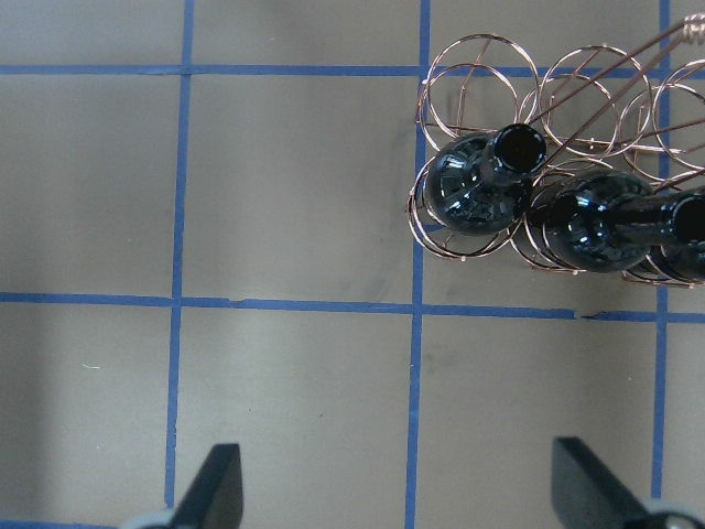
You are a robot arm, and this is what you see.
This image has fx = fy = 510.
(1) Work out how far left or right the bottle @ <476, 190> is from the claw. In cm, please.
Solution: 6.4 cm right to line up with the bottle @ <476, 190>.
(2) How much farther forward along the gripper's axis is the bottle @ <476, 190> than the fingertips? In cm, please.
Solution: 17.1 cm along the approach axis.
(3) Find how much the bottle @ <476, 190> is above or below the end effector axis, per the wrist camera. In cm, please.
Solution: Move 9.0 cm up.
